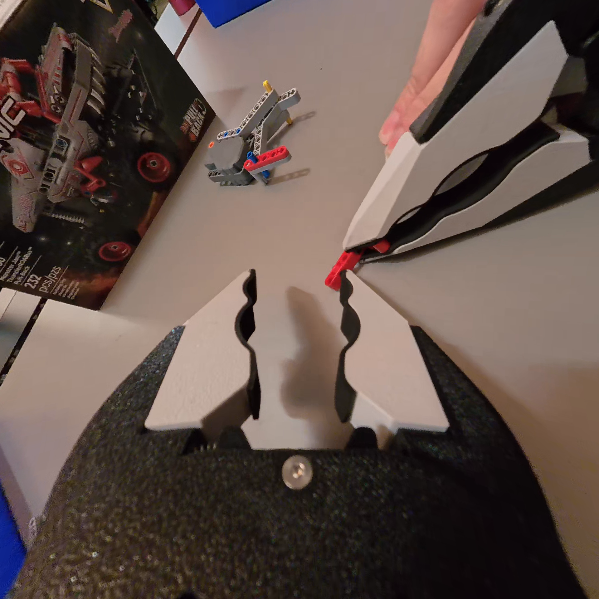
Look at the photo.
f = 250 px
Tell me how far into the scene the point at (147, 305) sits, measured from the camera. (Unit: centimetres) 23.7
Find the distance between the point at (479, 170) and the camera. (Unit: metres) 0.118
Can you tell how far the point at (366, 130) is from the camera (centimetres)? 19.2
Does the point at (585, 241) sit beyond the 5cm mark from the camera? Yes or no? Yes.
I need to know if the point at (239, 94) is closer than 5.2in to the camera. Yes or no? No.
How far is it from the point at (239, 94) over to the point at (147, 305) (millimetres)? 259
